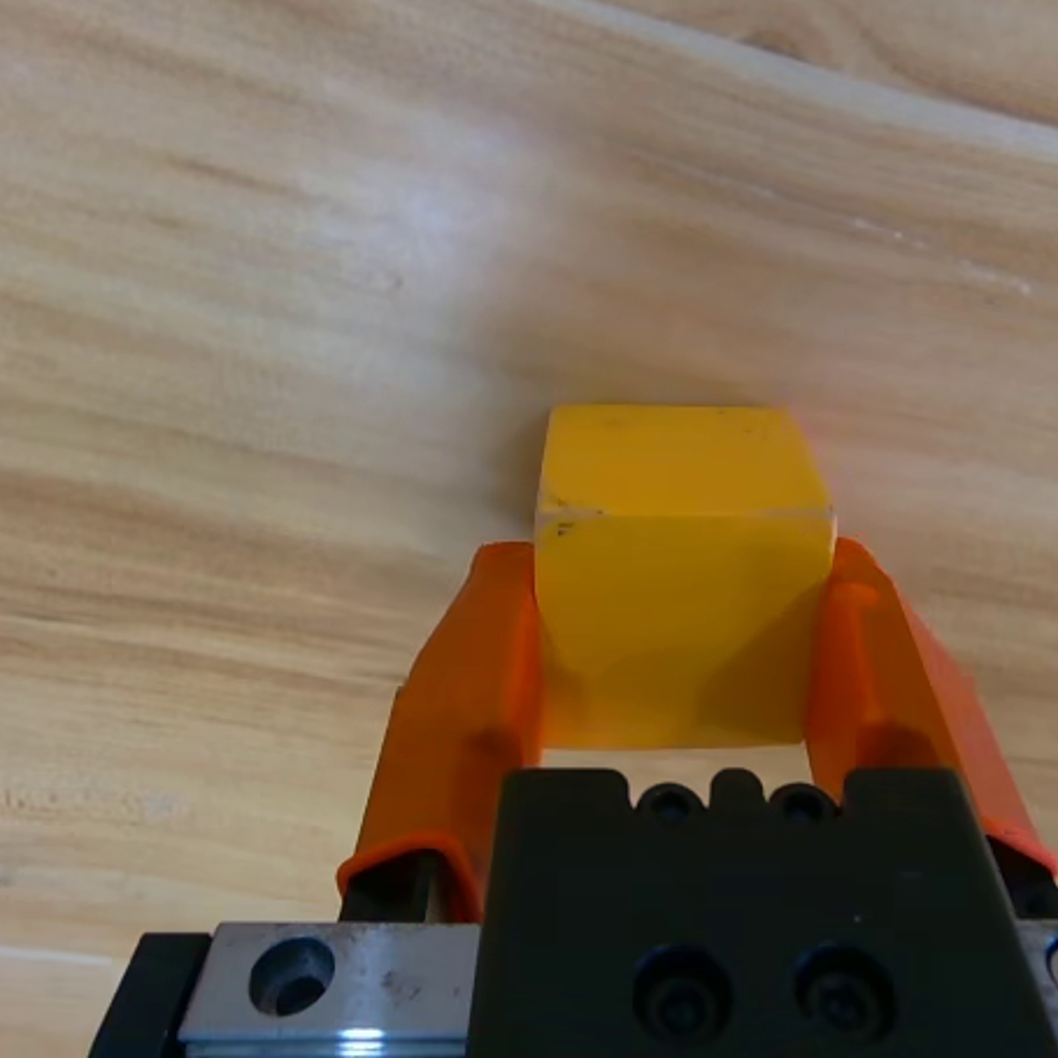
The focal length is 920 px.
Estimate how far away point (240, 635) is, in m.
0.170
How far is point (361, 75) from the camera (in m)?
0.126
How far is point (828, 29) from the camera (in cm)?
12.6
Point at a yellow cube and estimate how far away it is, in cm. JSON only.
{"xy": [687, 517], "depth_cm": 11.9}
